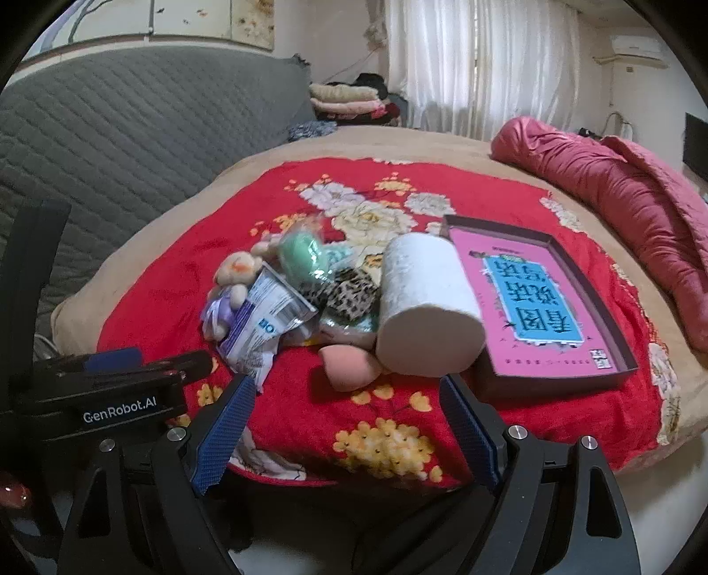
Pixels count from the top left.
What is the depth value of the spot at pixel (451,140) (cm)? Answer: 129.7 cm
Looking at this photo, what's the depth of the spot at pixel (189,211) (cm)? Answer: 56.1 cm
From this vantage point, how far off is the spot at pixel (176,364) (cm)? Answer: 13.2 cm
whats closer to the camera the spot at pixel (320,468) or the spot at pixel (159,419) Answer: The spot at pixel (159,419)
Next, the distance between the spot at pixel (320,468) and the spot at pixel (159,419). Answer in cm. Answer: 16.4 cm
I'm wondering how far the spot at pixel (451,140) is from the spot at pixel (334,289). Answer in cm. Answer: 152.1 cm
